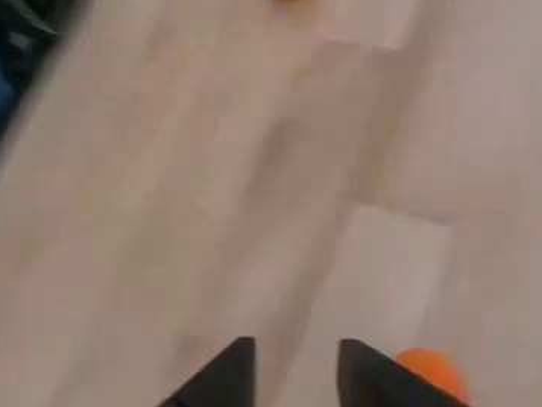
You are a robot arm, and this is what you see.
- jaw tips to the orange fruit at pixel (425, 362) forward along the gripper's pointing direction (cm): 5.9
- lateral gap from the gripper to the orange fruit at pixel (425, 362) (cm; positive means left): -5.0
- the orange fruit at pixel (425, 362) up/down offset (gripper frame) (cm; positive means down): 3.7
